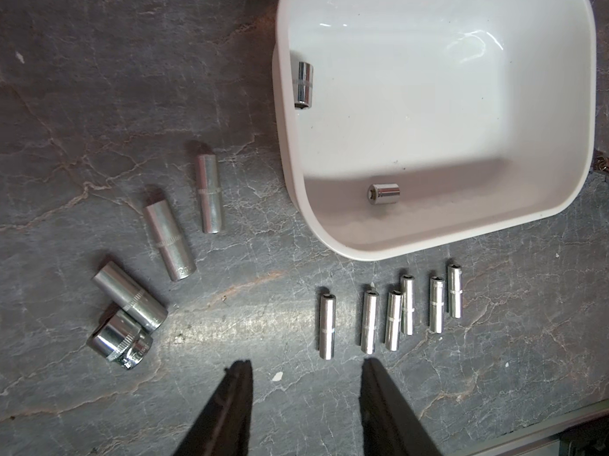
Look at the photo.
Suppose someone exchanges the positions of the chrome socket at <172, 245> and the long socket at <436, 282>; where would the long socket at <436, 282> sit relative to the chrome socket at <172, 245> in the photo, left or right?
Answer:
Left
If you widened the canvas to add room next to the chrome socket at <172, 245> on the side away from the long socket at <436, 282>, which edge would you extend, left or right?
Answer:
Left
